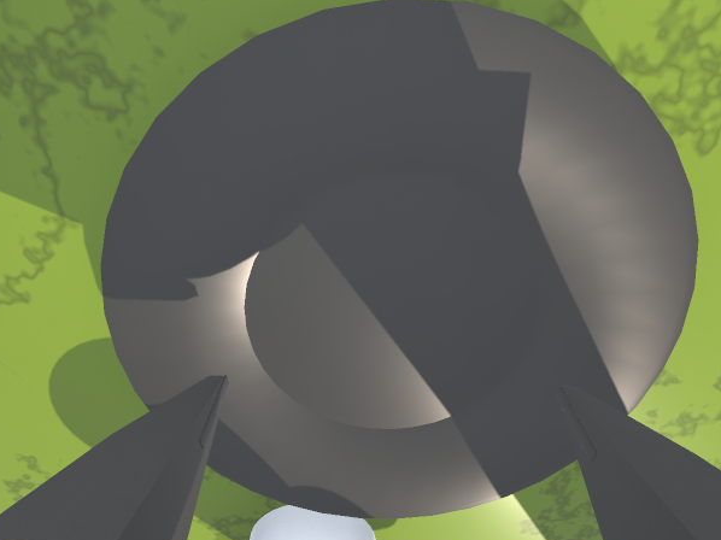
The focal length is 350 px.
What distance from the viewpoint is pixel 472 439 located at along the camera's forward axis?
0.15 metres

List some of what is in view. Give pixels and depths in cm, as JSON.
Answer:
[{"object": "plate", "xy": [400, 253], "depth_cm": 11.8}]

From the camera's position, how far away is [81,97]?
0.331 feet

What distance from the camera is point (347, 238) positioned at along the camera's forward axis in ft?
0.38

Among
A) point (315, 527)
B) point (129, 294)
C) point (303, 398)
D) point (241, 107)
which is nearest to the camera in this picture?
point (241, 107)

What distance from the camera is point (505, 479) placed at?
5.88 inches

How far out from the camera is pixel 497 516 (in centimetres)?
18.4

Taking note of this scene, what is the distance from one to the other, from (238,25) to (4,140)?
0.08 metres

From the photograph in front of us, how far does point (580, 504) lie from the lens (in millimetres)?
181

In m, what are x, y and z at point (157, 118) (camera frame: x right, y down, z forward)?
(-0.051, -0.038, 0.089)

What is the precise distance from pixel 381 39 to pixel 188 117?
51 millimetres

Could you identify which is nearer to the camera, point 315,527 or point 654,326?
point 654,326

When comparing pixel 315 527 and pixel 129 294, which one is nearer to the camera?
pixel 129 294

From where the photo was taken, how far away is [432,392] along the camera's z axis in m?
0.14

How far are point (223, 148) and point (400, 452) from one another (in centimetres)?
13.5

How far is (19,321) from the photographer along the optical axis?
13.1 cm

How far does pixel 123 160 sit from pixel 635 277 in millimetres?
164

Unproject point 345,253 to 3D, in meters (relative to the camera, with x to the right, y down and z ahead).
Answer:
(-0.005, -0.005, 0.118)
